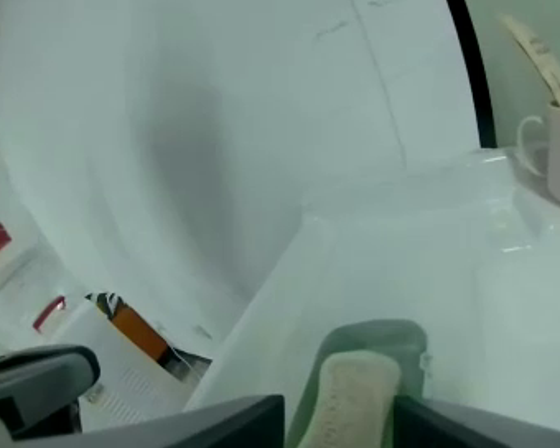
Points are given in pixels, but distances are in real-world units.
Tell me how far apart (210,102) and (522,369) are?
489 millimetres

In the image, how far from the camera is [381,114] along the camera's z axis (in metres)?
0.282

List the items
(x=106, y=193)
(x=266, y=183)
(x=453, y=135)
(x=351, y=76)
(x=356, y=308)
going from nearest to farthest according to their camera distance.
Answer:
(x=356, y=308)
(x=453, y=135)
(x=351, y=76)
(x=266, y=183)
(x=106, y=193)

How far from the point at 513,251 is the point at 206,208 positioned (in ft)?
1.700

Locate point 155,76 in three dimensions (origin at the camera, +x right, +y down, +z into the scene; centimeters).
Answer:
(-22.8, -26.8, 42.5)

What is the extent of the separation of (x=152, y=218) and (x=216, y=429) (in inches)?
27.14

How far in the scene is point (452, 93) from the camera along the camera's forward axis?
0.227 metres

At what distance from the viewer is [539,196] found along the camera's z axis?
169 millimetres

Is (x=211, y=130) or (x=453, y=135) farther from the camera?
(x=211, y=130)

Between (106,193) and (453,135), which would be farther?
(106,193)

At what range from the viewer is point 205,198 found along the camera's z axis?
0.521 meters

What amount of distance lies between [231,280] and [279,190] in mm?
315

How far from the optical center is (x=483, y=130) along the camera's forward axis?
0.760 ft

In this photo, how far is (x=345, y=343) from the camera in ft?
0.483

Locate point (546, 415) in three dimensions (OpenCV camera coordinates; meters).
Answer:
(0.132, 0.092, 0.056)

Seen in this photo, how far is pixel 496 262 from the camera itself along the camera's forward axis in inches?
6.17

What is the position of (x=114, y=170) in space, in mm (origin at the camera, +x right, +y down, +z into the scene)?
(-449, -156, 650)

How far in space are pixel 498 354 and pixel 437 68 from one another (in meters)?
0.285

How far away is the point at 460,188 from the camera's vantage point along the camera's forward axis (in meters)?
0.238

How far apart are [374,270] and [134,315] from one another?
1.481 metres

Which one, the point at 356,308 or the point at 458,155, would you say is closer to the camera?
the point at 356,308

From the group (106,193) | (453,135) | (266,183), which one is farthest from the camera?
(106,193)

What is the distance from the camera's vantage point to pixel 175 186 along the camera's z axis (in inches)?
21.71
